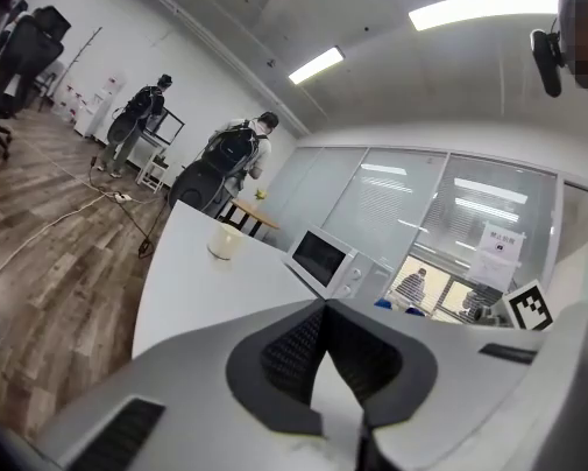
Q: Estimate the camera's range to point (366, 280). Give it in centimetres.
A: 62.9 cm
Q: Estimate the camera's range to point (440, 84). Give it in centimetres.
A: 136.0 cm
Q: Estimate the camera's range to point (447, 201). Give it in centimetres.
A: 117.5 cm
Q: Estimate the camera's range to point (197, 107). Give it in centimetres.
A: 261.7 cm
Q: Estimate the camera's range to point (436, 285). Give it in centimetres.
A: 107.8 cm
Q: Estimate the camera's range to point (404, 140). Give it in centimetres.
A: 174.1 cm
